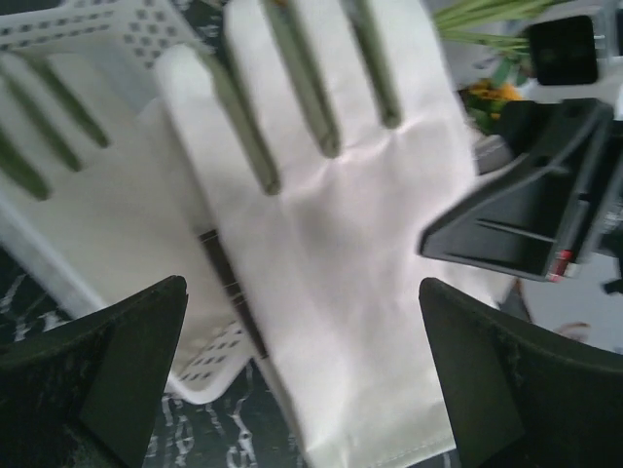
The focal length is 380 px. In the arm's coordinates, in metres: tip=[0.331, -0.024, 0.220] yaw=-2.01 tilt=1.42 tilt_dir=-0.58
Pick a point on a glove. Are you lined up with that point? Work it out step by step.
Glove: at (323, 195)
Going straight down, the gripper lands at: (136, 353)
Gap right in the picture ≈ 0.020 m
Gap up in the picture ≈ 0.055 m
Picture right, in the arm's axes = (cos(yaw), sin(yaw)) = (cos(-2.01), sin(-2.01)) = (-0.425, -0.905)
Picture up, in the arm's axes = (-sin(yaw), cos(yaw)) = (0.905, -0.425)
Move = gap right · picture right + gap up · picture up = 0.020 · (-0.425, -0.905) + 0.055 · (0.905, -0.425) = (0.041, -0.041) m
New position = tip + move = (0.331, -0.024) + (0.041, -0.041) = (0.372, -0.065) m
Distance to move = √(0.041² + (-0.041)²) = 0.058 m
Lined up (within 0.02 m)? 0.058 ≥ 0.02, so no
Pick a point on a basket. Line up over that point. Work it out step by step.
Basket: at (122, 34)
Going straight down, the gripper lands at: (136, 353)
Gap right in the picture ≈ -0.077 m
Gap up in the picture ≈ 0.279 m
Picture right, in the arm's axes = (cos(yaw), sin(yaw)) = (cos(-2.01), sin(-2.01)) = (-0.425, -0.905)
Picture up, in the arm's axes = (-sin(yaw), cos(yaw)) = (0.905, -0.425)
Move = gap right · picture right + gap up · picture up = -0.077 · (-0.425, -0.905) + 0.279 · (0.905, -0.425) = (0.285, -0.049) m
New position = tip + move = (0.331, -0.024) + (0.285, -0.049) = (0.616, -0.073) m
Distance to move = √(0.285² + (-0.049)²) = 0.289 m
Already lined up (within 0.02 m)? 0.289 ≥ 0.02, so no
